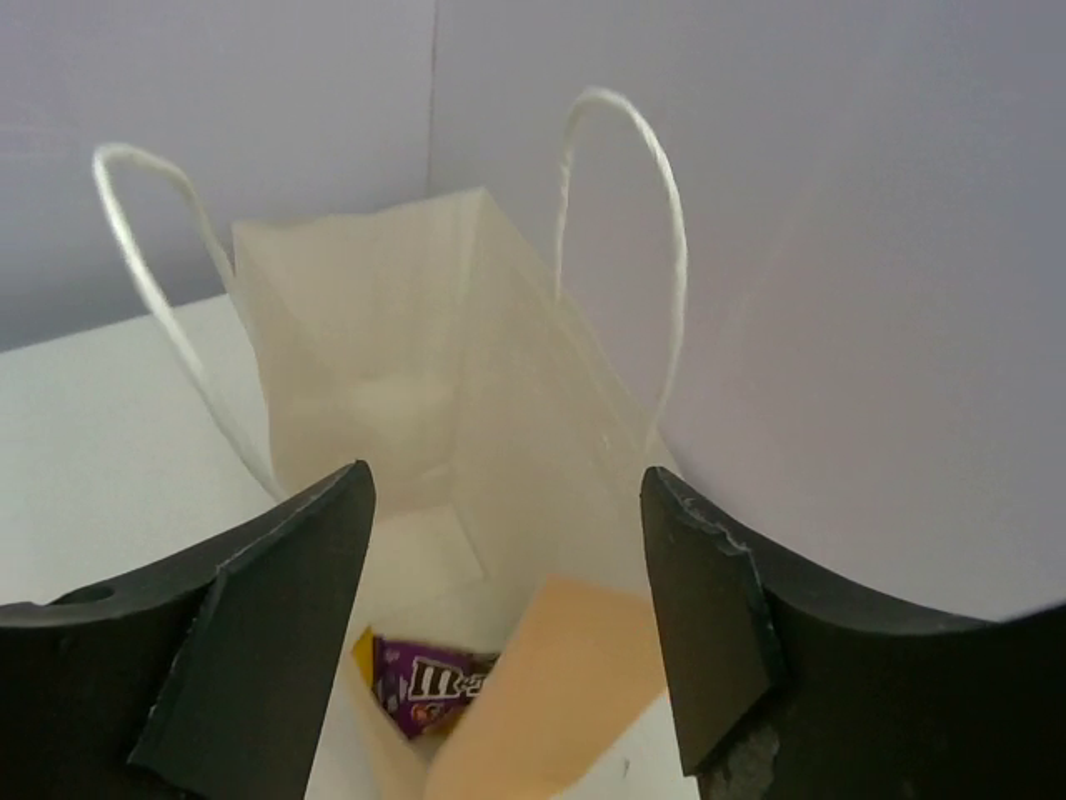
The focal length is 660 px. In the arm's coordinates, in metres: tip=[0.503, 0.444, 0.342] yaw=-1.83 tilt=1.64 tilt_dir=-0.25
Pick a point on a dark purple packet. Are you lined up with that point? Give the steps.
Dark purple packet: at (430, 684)
Where the gripper would land if it went straight down: (436, 790)
Offset right in the image: about -0.010 m
Offset up in the image: about 0.055 m
Image right, in the arm's axes = (cos(yaw), sin(yaw)) = (cos(-1.83), sin(-1.83)) = (-0.256, -0.967)
Image up, in the arm's axes = (-sin(yaw), cos(yaw)) = (0.967, -0.256)
Move = offset right * image right + offset up * image up = -0.010 * (-0.256, -0.967) + 0.055 * (0.967, -0.256) = (0.056, -0.004) m
Goal = tip + move = (0.503, 0.444) + (0.056, -0.004) = (0.559, 0.440) m
Length of the move = sqrt(0.056^2 + (-0.004)^2) = 0.056 m
Lined up (within 0.02 m)? 0.056 >= 0.02, so no
